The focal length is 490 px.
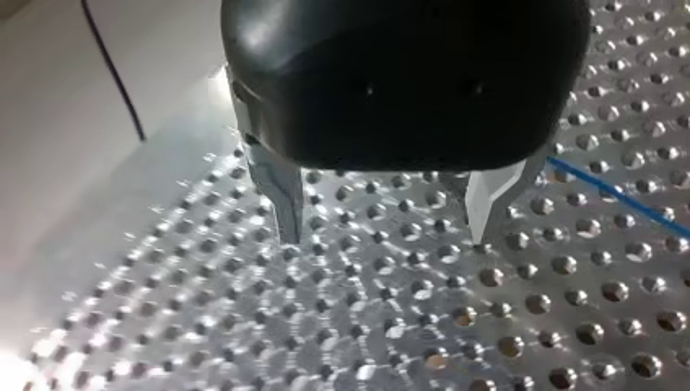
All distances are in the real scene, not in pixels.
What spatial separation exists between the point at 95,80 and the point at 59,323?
1.560 meters

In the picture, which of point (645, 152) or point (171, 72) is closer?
point (645, 152)

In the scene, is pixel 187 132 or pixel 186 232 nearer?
pixel 186 232

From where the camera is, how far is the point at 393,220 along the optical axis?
0.227 m

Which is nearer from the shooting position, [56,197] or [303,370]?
[303,370]

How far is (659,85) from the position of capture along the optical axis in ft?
0.752

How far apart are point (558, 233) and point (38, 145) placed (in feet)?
5.311

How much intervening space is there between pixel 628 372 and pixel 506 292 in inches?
1.91

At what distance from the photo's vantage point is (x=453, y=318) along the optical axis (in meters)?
0.196

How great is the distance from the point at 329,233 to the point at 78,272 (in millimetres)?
133

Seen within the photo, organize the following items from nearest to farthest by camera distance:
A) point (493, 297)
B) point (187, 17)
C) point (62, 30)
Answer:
point (493, 297)
point (187, 17)
point (62, 30)

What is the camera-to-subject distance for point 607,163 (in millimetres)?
214

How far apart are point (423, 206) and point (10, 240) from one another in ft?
4.552

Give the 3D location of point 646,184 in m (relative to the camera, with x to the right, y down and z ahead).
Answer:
(0.122, -0.011, 0.205)

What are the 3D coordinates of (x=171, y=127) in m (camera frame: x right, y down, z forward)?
(-0.107, -0.050, 0.297)

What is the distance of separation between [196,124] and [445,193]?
156mm

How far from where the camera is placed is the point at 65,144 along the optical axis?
4.709 feet

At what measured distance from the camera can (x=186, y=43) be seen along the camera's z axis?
156.6 cm

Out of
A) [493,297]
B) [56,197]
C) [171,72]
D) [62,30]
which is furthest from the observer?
[62,30]

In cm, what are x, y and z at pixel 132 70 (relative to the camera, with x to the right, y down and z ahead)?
(-67.5, -43.3, 153.7)

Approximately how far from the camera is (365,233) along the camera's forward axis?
0.743ft

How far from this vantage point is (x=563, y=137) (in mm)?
227

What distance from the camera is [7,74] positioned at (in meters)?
1.724
